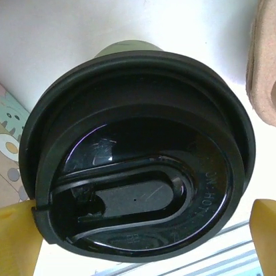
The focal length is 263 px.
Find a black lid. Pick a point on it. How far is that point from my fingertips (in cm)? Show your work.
Where the fingertips would meet: at (146, 213), depth ≈ 9.4 cm
Black lid: at (135, 162), depth ≈ 8.1 cm
Forward = object depth - fingertip depth = 8.1 - 9.4 = -1.3 cm
Right of the fingertips ≈ -0.4 cm
Down from the fingertips ≈ -2.0 cm
Distance = sqrt(forward^2 + right^2 + down^2) = sqrt((-1.3)^2 + (-0.4)^2 + (-2.0)^2) = 2.4 cm
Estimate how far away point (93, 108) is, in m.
0.076
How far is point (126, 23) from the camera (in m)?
0.179
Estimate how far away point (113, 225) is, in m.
0.090
